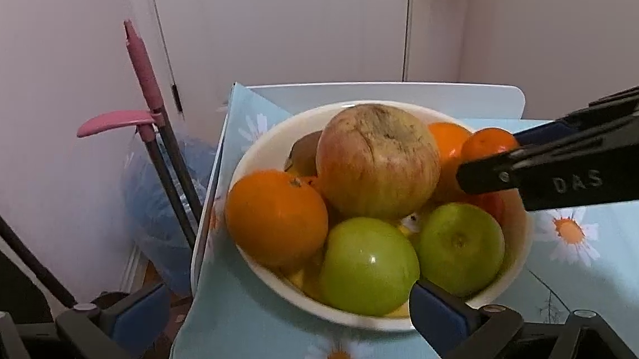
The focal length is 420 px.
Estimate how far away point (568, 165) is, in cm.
12.0
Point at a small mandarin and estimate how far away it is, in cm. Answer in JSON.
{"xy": [489, 142], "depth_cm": 20.6}
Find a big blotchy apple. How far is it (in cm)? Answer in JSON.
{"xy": [377, 160], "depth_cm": 20.8}
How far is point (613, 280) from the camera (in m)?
0.229
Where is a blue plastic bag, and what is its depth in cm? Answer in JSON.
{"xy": [155, 208], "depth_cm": 88.1}
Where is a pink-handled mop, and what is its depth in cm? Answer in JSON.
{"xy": [148, 79], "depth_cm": 44.7}
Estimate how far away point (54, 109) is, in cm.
76.6
